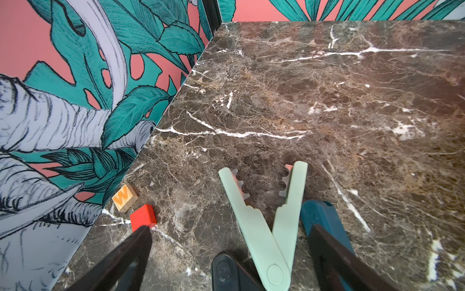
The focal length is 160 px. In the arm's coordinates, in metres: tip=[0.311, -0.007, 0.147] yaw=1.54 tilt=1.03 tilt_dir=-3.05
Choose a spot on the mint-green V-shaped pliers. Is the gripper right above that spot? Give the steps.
Mint-green V-shaped pliers: at (251, 226)
Going straight down, the gripper lands at: (247, 239)
Offset right in the picture ≈ 0.006 m
Offset up in the picture ≈ 0.012 m
Picture right, in the arm's axes = (cos(yaw), sin(yaw)) = (cos(1.54), sin(1.54)) = (0.031, 1.000)
Picture up, in the arm's axes = (-sin(yaw), cos(yaw)) = (-1.000, 0.031)
Move = offset right × picture right + offset up × picture up = 0.006 × (0.031, 1.000) + 0.012 × (-1.000, 0.031) = (-0.012, 0.006) m
Goal = tip + move = (0.311, -0.007) + (-0.012, 0.006) = (0.299, -0.001) m
Distance to move = √((-0.012)² + 0.006²) = 0.013 m
Lined up (within 0.02 m)? 0.013 < 0.02, so yes
